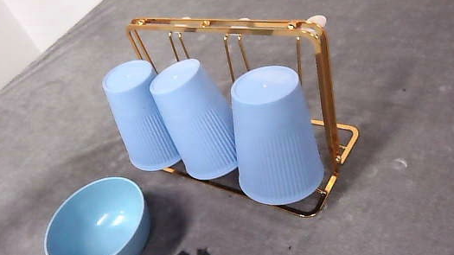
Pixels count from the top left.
- width of the cups at (275, 136)? Measure in m.
- The breadth of the cups at (275, 136) is about 0.066 meters.
- How far does the cups at (275, 136) extend at its longest? Measure in m.
- The overall length of the cups at (275, 136) works out to 0.124 meters.
- At what distance from the camera does the cupboard at (321, 93) appear? Measure in m.
- As far as I can tell, the cupboard at (321, 93) is 0.344 meters from the camera.
- Identify whichever of the bowl at (96, 226) and the cups at (275, 136) lies farther from the camera.
- Checking the bowl at (96, 226) against the cups at (275, 136), the farther from the camera turns out to be the bowl.
